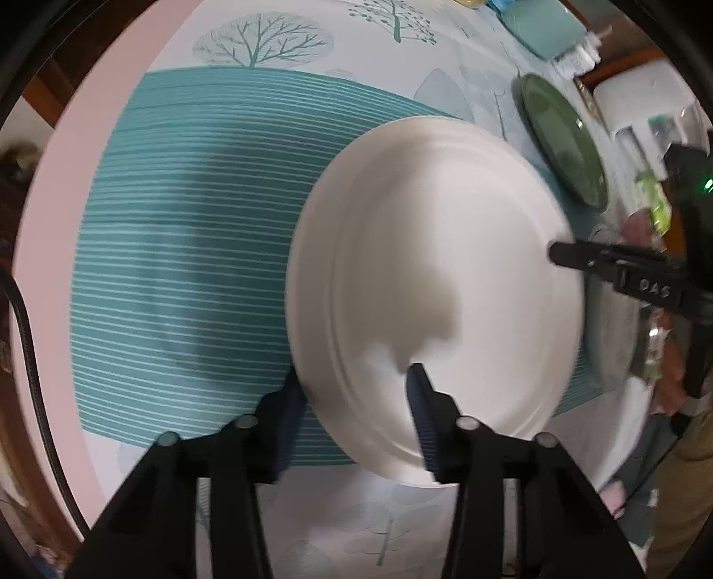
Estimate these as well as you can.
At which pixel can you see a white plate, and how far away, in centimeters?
(446, 267), 12.0 cm

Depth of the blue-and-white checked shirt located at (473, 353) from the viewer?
Not in view.

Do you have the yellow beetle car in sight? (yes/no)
No.

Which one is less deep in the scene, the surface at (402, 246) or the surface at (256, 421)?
The surface at (256, 421).

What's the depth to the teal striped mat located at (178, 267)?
8.0 cm.

